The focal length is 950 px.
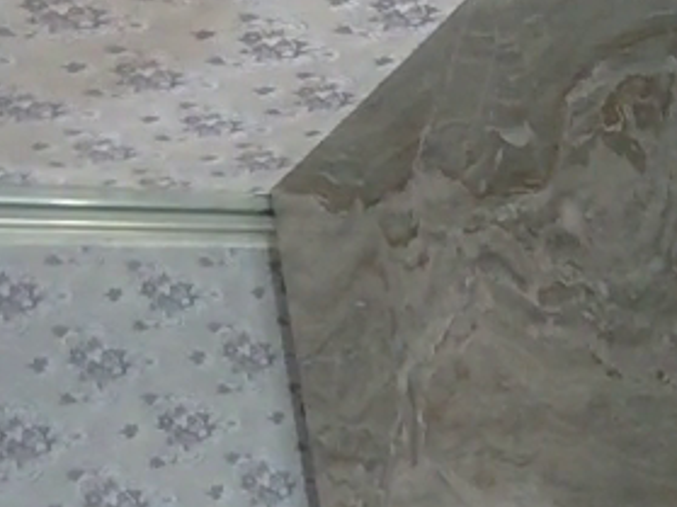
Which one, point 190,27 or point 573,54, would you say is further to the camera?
point 190,27

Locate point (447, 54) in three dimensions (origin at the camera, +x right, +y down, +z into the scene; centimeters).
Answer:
(7.3, -12.9, 62.9)

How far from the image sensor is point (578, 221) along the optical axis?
0.52 meters

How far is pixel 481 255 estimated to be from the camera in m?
0.59

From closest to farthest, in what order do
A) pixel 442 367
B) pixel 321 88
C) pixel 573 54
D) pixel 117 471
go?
pixel 573 54 < pixel 442 367 < pixel 321 88 < pixel 117 471

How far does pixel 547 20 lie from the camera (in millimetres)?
541

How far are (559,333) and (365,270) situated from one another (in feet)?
0.73

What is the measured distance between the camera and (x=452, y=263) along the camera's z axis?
0.62 metres

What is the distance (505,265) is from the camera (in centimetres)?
57.2

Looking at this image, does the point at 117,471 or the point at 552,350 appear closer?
the point at 552,350

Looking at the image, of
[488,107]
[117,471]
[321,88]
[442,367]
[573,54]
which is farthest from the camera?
[117,471]

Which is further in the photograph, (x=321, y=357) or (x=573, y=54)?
(x=321, y=357)

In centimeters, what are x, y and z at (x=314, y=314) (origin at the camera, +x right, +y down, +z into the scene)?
(-1.9, 5.1, 79.7)

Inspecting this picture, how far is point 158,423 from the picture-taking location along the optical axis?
79.3cm

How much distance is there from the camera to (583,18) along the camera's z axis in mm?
514

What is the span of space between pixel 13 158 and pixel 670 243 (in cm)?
49.4

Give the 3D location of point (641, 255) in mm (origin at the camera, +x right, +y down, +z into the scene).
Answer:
(155, 1, 473)

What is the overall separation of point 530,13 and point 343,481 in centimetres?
39.4

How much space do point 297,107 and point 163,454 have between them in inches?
11.89

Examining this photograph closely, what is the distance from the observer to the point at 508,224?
1.869ft

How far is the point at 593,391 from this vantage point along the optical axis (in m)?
0.50

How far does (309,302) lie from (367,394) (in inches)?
4.68

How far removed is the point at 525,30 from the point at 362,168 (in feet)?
0.67
